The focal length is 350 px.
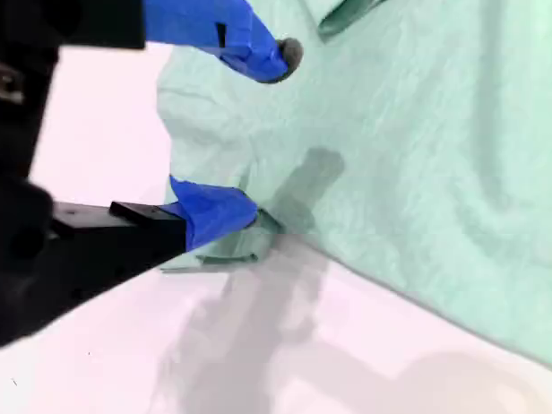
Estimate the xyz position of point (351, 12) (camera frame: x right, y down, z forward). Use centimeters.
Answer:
(4.9, -12.5, 22.6)

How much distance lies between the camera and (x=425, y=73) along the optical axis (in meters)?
0.182

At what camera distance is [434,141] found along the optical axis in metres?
0.166

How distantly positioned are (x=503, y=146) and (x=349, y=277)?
0.284ft

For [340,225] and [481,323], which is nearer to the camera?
[481,323]

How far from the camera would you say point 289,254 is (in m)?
0.193

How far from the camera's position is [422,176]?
0.533 feet

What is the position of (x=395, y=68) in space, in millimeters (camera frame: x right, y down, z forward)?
(67, -77, 196)

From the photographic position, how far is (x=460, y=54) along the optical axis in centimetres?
17.1

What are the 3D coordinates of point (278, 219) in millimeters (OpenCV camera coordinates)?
(1, 8, 205)

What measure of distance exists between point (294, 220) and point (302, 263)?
0.98 inches

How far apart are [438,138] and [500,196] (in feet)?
0.132

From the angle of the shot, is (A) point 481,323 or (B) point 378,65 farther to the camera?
(B) point 378,65

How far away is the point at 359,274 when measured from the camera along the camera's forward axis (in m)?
0.165

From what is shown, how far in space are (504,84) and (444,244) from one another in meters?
0.074

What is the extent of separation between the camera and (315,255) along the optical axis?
18.3 cm

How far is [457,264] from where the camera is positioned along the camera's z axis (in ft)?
0.457

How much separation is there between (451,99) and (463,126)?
0.054 ft

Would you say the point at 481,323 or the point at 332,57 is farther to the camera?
the point at 332,57

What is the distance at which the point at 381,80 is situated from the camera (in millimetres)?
200

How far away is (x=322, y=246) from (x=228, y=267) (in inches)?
2.65
